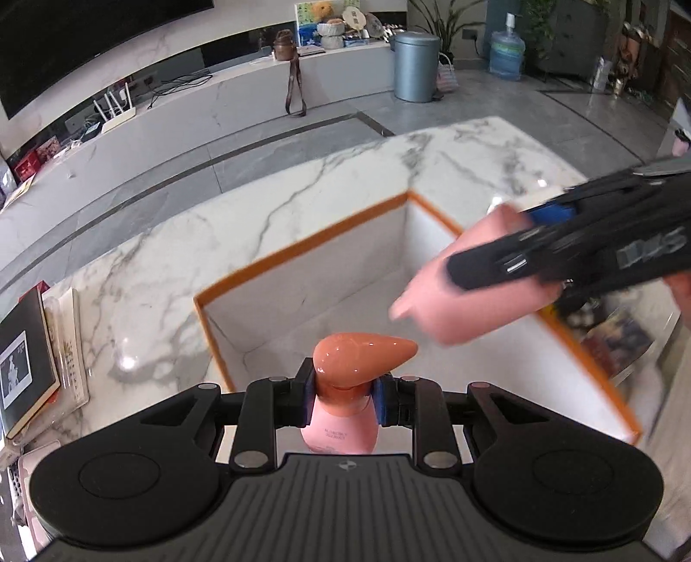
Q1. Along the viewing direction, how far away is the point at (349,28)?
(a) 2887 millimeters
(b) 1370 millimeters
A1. b

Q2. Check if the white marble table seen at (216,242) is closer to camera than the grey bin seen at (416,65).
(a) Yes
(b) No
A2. a

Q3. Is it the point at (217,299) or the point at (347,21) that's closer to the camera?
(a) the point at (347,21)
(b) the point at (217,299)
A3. b

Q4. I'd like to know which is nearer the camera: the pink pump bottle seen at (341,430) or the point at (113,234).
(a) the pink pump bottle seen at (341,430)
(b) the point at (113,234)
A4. a

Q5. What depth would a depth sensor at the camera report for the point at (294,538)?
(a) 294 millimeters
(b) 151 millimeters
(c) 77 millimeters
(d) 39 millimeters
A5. d

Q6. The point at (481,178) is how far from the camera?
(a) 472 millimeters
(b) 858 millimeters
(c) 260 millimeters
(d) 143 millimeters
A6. a

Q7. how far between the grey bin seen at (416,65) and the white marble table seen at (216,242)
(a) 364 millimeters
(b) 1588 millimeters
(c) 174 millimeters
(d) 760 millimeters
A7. b

